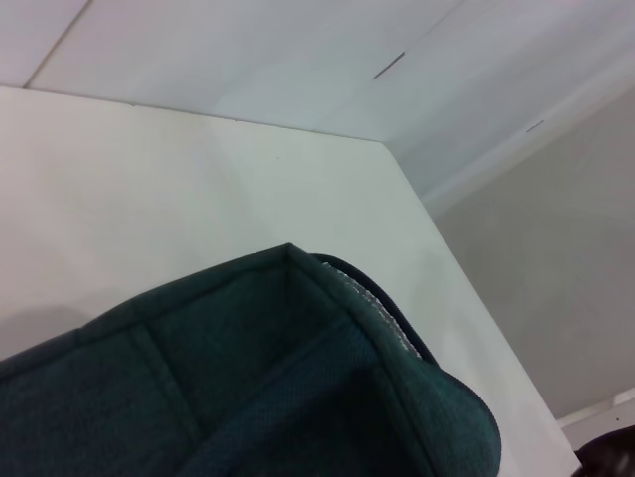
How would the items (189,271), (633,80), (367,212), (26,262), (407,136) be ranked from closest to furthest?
1. (26,262)
2. (189,271)
3. (367,212)
4. (407,136)
5. (633,80)

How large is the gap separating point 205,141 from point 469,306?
45.1cm

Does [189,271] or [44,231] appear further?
[189,271]

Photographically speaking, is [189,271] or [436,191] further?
[436,191]

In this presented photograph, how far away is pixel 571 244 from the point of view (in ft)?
4.927

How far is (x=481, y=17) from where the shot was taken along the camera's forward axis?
2.179 feet

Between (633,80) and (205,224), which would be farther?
(633,80)

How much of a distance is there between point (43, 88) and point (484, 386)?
1.885 feet

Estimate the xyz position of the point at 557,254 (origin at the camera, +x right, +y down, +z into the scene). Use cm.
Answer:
(61.3, 3.3, 151.9)

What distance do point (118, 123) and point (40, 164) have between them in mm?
94

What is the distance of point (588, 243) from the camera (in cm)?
148.6

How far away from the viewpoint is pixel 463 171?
4.416ft

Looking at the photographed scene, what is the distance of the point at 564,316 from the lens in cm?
152.0

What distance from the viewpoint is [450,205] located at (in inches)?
63.44

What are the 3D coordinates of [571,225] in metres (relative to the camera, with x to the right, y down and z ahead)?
(0.640, -0.041, 1.497)

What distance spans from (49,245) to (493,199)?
1.358m

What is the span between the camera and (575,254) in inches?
59.08

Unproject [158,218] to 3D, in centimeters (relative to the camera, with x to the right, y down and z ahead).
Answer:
(-11.7, -1.8, 46.3)

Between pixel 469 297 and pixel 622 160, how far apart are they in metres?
0.822

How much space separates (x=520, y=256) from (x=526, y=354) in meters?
0.251

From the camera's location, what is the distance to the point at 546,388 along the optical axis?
1552mm

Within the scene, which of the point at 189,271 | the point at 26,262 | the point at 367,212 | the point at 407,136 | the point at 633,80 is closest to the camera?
the point at 26,262

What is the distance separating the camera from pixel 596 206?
146.9 centimetres
